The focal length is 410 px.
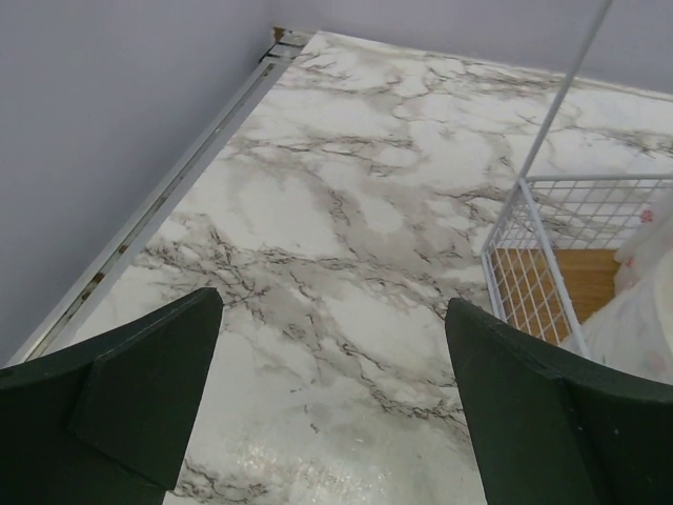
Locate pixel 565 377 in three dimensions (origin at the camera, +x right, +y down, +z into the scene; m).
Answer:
(0.042, 0.022, 0.076)

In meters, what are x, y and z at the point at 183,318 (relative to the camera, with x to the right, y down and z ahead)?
(-0.049, 0.019, 0.128)

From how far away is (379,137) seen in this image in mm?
394

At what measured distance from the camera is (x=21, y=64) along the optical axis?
253 millimetres

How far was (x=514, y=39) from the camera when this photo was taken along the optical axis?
461 mm

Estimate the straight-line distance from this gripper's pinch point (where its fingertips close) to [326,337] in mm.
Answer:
134

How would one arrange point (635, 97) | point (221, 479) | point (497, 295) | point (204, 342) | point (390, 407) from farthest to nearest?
point (635, 97) > point (497, 295) > point (390, 407) > point (221, 479) > point (204, 342)

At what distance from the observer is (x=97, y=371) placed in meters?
0.08

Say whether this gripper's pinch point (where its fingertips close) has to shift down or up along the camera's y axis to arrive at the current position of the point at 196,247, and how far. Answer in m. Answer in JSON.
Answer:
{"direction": "up", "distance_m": 0.026}

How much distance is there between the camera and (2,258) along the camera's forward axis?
274 millimetres

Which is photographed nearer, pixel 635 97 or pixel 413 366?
pixel 413 366

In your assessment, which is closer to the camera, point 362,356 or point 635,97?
point 362,356

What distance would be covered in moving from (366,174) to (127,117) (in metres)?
0.21

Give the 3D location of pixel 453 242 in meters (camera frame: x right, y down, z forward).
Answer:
(0.090, -0.012, 0.323)

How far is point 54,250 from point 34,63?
0.13 metres

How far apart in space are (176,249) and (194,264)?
0.071 ft

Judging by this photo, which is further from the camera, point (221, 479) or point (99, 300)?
point (99, 300)

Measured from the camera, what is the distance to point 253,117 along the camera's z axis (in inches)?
16.25

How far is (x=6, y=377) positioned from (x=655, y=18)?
56.5cm

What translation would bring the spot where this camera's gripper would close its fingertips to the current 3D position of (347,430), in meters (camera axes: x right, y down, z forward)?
(0.011, 0.084, 0.095)

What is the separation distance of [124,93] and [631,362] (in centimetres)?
38.0

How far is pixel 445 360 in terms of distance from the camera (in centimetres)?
26.9

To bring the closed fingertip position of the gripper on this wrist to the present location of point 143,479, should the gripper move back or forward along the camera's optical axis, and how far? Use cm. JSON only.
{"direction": "back", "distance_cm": 4.7}

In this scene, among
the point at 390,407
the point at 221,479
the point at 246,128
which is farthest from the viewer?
the point at 246,128

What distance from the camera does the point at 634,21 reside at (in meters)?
0.41

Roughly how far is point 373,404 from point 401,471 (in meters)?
0.04

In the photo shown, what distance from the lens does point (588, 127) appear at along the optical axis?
40.4 centimetres
